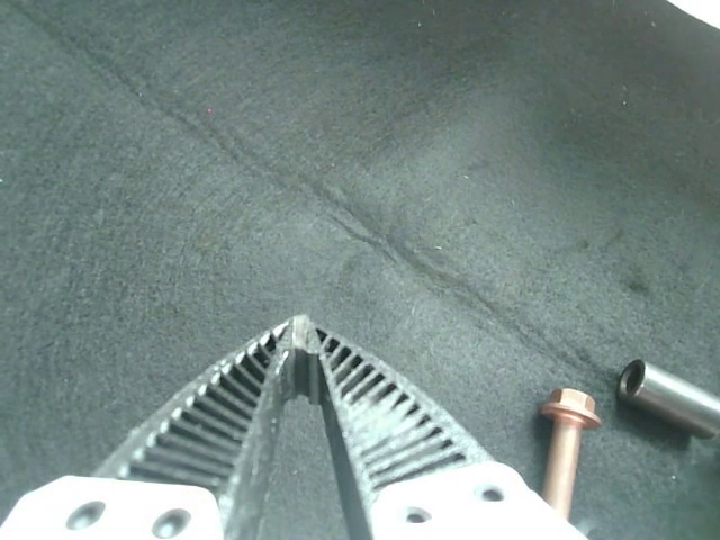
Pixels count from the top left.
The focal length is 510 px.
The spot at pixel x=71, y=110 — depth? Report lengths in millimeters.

It's 223 millimeters away.

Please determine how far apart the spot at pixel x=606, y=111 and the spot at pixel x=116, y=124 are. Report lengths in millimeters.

That's roughly 258 millimeters.

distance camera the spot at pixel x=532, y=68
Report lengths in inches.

The depth is 11.7 inches.

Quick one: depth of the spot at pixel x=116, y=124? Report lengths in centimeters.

Depth: 22.4 centimeters.

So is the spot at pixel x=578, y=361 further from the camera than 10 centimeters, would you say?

Yes.

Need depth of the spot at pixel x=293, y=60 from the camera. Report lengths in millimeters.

It's roughly 264 millimeters from the lens.

